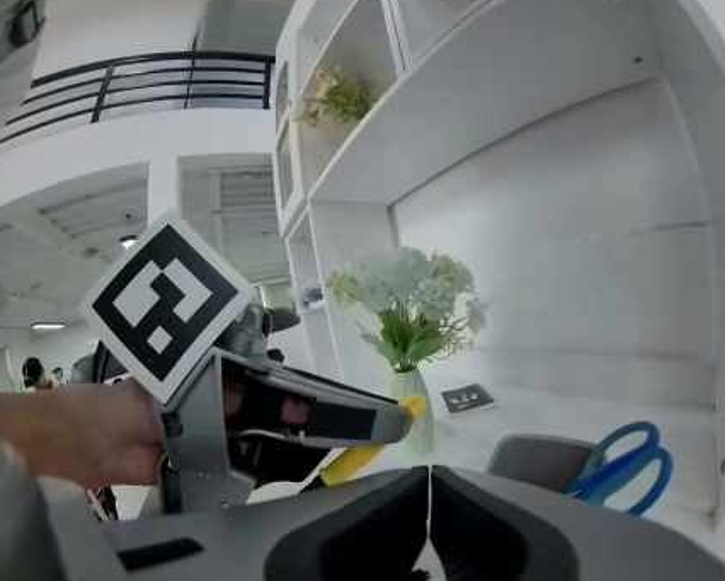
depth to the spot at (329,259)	26.3 in.
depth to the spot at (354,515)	2.3 in.
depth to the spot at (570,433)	9.0 in.
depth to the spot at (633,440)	6.4 in.
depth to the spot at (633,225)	9.8 in.
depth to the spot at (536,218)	15.6 in.
